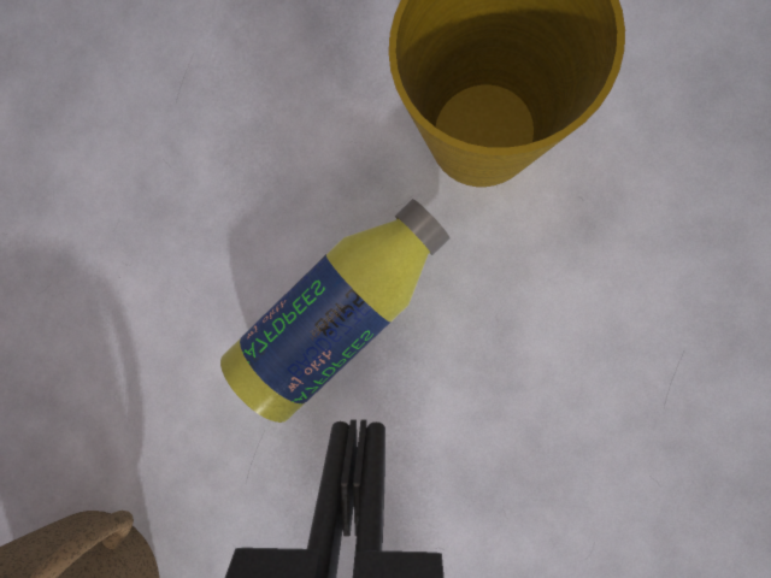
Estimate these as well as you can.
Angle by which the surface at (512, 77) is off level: 82 degrees
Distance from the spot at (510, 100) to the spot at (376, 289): 141 mm
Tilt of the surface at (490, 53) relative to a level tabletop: 82 degrees
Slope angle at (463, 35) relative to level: 82 degrees
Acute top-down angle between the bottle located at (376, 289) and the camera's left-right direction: 43 degrees
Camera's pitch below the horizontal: 82 degrees
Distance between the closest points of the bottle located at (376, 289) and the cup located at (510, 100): 24 mm
